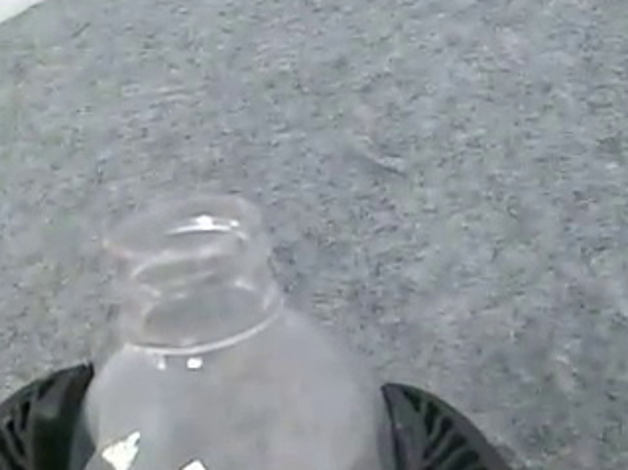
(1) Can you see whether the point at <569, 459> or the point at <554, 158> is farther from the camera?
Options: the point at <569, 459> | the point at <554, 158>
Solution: the point at <554, 158>
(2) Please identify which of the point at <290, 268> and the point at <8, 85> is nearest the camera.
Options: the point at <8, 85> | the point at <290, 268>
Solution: the point at <290, 268>
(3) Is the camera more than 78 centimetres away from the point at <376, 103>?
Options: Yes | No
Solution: No
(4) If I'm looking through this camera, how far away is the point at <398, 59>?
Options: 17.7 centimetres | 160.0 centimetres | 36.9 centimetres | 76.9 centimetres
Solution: 36.9 centimetres
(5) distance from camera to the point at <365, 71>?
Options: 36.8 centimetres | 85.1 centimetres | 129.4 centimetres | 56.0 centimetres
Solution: 36.8 centimetres
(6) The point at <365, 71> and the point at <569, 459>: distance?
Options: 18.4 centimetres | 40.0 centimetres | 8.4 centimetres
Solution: 18.4 centimetres
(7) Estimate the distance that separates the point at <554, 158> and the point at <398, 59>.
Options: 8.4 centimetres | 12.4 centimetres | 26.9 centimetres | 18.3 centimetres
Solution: 8.4 centimetres
